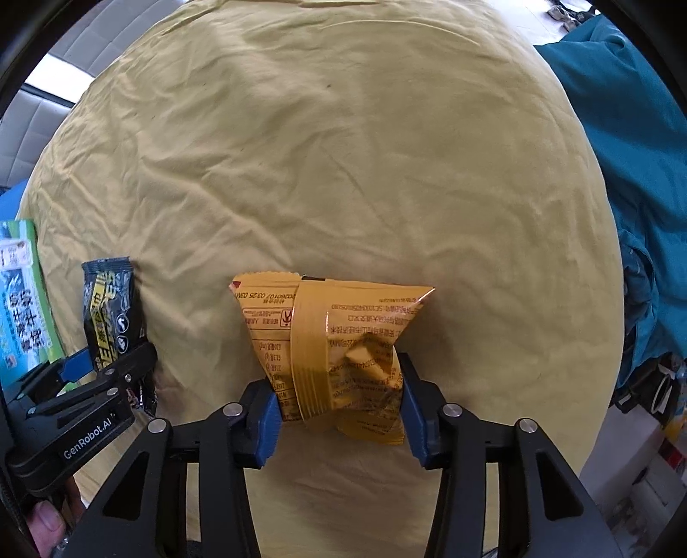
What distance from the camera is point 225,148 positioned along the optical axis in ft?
0.388

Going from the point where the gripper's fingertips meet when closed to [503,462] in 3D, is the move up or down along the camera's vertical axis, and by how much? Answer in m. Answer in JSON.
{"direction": "down", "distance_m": 0.018}

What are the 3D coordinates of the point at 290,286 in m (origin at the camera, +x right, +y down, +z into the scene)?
(-0.018, -0.002, 0.096)

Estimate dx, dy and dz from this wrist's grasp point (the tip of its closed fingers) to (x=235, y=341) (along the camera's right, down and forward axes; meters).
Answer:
(-0.061, -0.008, 0.012)

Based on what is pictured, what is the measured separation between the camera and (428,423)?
71 mm

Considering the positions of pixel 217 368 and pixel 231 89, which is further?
pixel 217 368

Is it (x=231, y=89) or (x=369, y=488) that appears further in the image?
(x=369, y=488)

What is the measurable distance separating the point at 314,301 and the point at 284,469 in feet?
0.475

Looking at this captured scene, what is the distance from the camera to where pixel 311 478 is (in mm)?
155

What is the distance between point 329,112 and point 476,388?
159mm

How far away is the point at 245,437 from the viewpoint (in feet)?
0.221

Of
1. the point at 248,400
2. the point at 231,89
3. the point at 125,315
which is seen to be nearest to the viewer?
the point at 248,400

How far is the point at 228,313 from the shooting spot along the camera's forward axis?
0.138 metres

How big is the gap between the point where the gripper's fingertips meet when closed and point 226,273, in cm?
7.7

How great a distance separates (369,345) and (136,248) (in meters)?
0.170

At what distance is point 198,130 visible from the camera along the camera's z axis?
0.118 metres

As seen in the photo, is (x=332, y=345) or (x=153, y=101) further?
(x=153, y=101)

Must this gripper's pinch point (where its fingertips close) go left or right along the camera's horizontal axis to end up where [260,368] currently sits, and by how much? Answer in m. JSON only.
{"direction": "left", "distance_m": 0.046}

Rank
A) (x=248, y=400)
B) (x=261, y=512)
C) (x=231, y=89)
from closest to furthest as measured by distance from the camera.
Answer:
1. (x=248, y=400)
2. (x=231, y=89)
3. (x=261, y=512)

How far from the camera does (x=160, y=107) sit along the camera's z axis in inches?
4.64

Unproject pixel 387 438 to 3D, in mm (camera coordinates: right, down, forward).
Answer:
(23, 70, 112)

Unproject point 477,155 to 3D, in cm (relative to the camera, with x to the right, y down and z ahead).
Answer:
(6.4, -6.3, 9.9)

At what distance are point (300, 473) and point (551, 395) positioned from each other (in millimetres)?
179

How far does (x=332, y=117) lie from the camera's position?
0.107m

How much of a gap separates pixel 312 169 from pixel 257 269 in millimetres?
57

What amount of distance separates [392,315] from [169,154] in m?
0.162

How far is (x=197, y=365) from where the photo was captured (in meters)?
0.151
